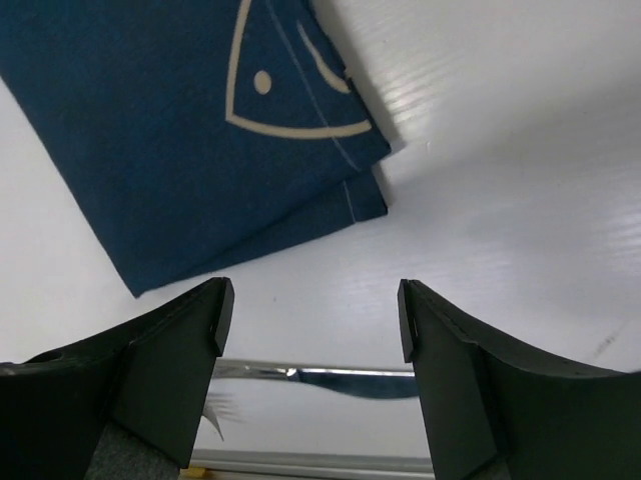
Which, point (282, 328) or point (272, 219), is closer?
point (272, 219)

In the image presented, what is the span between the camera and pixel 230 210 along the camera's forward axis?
0.25 meters

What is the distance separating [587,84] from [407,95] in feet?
0.24

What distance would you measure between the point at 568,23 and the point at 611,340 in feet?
0.48

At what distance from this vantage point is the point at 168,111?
9.39 inches

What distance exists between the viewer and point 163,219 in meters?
0.27

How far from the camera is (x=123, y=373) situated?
0.257ft

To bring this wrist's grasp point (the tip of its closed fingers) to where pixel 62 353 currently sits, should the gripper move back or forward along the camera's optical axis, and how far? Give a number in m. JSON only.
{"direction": "back", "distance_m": 0.071}

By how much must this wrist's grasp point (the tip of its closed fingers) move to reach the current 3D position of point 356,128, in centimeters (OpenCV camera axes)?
(1.8, -7.0, 3.5)

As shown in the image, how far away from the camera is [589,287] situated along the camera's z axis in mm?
184

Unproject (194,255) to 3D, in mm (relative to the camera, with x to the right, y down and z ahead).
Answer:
(-94, 13, 274)

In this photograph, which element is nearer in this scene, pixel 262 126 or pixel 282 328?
pixel 262 126

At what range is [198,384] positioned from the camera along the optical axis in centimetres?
12.1

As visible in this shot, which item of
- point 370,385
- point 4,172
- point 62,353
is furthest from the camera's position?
point 4,172

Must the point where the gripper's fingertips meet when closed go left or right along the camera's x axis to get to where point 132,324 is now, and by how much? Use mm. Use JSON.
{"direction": "left", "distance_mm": 43}

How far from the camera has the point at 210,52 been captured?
21.2 cm

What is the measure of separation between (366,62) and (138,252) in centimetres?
22.0

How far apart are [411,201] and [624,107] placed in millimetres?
95

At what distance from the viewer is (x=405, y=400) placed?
253 mm

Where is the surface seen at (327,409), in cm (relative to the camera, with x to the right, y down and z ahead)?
(-0.2, 12.5, 28.5)

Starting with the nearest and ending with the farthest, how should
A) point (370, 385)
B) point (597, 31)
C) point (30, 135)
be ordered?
point (597, 31), point (370, 385), point (30, 135)

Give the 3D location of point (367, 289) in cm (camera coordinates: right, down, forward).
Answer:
(2.2, 3.1, 23.3)

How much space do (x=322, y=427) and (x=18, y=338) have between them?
14.89 inches

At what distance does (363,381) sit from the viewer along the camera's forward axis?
0.851 feet

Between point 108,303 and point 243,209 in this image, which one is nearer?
point 243,209

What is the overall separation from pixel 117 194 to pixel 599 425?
306 millimetres

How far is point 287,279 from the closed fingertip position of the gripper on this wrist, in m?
0.11
